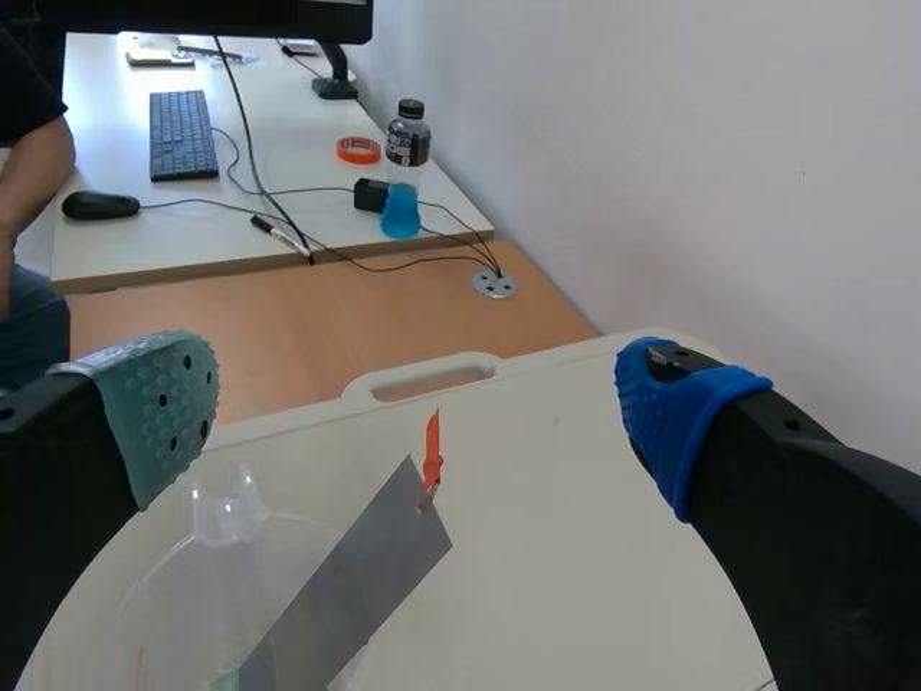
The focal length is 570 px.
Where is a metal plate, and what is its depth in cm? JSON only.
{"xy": [500, 288], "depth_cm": 90.4}
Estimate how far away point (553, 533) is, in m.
0.350
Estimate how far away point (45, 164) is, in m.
0.860
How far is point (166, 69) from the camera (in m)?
1.339
